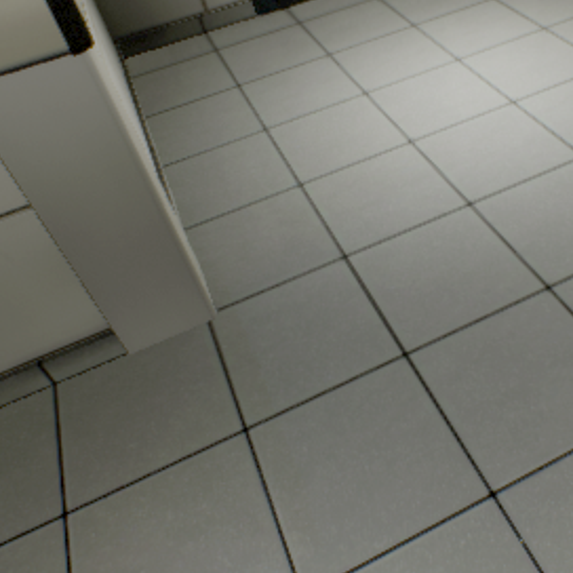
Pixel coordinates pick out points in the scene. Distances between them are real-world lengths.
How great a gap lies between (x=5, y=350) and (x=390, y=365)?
114 cm

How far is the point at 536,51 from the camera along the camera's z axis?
9.91 feet

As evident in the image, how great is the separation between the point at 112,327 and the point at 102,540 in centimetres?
63

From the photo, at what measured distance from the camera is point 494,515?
1.59m

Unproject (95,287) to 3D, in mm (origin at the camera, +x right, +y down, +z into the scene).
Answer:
(-534, -8, 2106)

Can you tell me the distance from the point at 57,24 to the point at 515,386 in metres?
1.45

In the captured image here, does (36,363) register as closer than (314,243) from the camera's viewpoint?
Yes

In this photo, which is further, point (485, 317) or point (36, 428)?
point (36, 428)

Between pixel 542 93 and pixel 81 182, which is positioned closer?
pixel 81 182

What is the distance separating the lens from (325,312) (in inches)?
86.7

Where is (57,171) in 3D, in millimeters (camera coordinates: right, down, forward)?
(-567, -304, 1843)

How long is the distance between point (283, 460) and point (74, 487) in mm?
578

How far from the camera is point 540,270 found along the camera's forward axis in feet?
6.80

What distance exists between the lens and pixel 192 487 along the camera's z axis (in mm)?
1896

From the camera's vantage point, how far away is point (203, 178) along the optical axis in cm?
294

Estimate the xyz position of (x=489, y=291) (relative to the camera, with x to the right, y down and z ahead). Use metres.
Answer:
(0.65, 0.01, 2.07)

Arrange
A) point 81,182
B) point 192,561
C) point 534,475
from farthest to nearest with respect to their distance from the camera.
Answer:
point 81,182, point 192,561, point 534,475

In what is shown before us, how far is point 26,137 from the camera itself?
1.77 metres

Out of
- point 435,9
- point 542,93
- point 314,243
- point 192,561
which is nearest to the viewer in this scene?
point 192,561

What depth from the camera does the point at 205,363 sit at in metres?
2.19

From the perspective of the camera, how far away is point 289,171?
2.81m

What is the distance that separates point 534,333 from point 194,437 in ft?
3.34

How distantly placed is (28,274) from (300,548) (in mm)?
1062
